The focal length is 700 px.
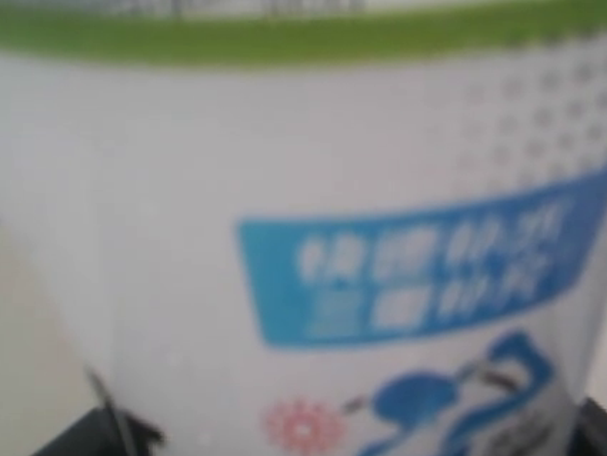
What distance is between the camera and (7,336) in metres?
0.257

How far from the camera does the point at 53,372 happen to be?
0.773ft

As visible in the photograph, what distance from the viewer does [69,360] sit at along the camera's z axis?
23.8 cm

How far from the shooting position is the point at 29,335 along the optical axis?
0.254 meters

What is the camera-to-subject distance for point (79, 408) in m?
0.220
